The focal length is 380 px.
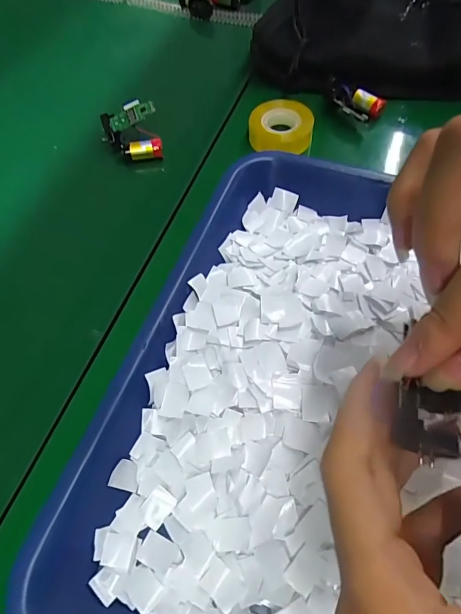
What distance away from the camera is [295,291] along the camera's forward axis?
0.245 metres

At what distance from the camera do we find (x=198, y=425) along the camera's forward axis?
22.4cm

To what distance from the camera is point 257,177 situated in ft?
0.982

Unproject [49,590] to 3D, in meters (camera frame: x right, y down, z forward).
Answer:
(-0.085, 0.133, 0.179)

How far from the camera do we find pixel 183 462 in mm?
219

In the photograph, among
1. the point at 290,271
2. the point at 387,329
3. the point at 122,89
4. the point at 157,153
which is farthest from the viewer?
the point at 122,89

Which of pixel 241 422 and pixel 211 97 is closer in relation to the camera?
pixel 241 422

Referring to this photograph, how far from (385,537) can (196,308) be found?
17.0cm

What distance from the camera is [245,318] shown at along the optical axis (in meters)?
0.240

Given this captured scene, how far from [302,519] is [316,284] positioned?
0.444 feet

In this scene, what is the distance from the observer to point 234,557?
19.8 cm

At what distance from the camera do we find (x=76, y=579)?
7.55 inches

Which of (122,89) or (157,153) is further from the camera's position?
(122,89)

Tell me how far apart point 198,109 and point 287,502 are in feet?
1.648

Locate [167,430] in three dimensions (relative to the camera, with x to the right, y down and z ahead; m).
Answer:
(-0.037, 0.072, 0.222)

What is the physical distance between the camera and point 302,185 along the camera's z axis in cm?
30.0

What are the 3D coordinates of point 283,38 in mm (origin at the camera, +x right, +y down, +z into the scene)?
(51, -258, 366)

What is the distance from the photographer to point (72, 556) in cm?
19.1

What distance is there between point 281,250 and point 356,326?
0.266ft

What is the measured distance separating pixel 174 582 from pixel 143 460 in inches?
2.41

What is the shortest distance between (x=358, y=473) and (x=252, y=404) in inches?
4.04

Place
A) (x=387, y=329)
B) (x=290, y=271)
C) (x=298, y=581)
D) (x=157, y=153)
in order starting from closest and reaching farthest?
(x=298, y=581) < (x=387, y=329) < (x=290, y=271) < (x=157, y=153)

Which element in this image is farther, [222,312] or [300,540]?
[222,312]
